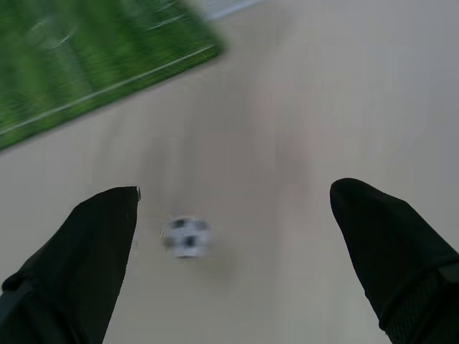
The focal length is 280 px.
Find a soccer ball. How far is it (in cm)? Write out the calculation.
Position in the image: (187, 234)
Opposite edges: (162, 237), (209, 237)
Span in pixels = 209 − 162 = 47 px
True span ≈ 2.4 cm
Distance from the camera = focal length × true span ÷ span in pixels = 280 × 2.4 ÷ 47 = 14.3 cm
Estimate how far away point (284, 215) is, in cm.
15.9
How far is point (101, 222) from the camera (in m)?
0.071
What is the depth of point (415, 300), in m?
0.062
